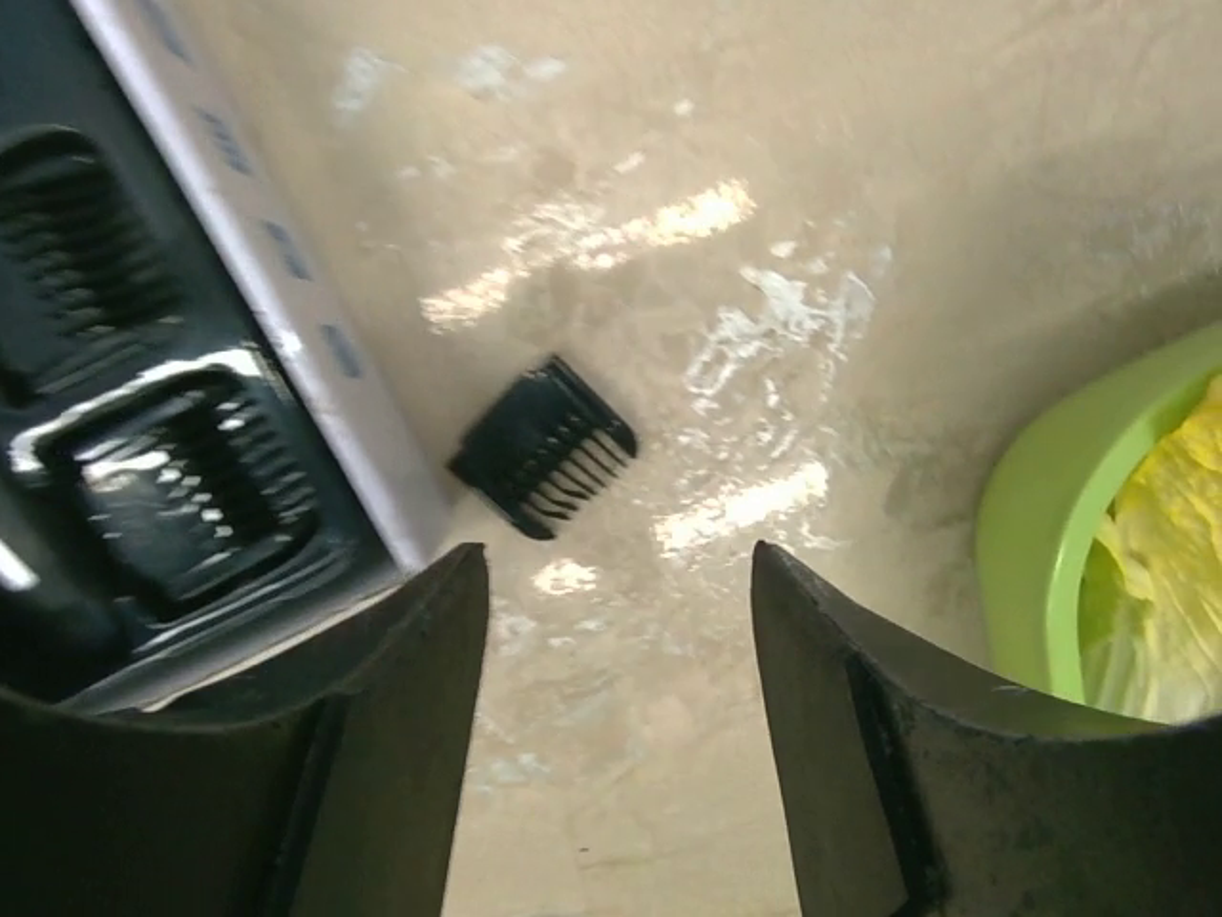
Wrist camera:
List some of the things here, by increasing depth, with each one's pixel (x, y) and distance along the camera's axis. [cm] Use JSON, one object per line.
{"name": "white box", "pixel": [170, 83], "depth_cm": 17.4}
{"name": "black plastic tray", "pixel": [117, 304], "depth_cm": 18.1}
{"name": "green bowl", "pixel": [1041, 511], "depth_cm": 20.0}
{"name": "yellow plastic bag", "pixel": [1150, 608], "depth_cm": 20.6}
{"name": "black hair clipper guard", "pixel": [550, 442], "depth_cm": 23.4}

